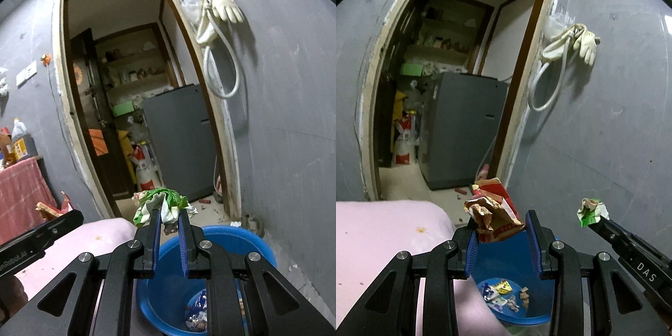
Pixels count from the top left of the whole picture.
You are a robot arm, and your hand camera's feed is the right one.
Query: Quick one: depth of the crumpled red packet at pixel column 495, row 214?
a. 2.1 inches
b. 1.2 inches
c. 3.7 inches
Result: c. 3.7 inches
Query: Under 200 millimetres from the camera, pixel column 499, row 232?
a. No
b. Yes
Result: b. Yes
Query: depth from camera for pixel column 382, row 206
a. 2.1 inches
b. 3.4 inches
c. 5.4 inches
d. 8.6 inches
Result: d. 8.6 inches
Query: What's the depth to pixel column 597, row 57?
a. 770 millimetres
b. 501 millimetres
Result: b. 501 millimetres
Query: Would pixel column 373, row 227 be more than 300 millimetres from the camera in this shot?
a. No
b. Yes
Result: a. No
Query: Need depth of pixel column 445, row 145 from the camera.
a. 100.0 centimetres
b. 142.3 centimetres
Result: a. 100.0 centimetres
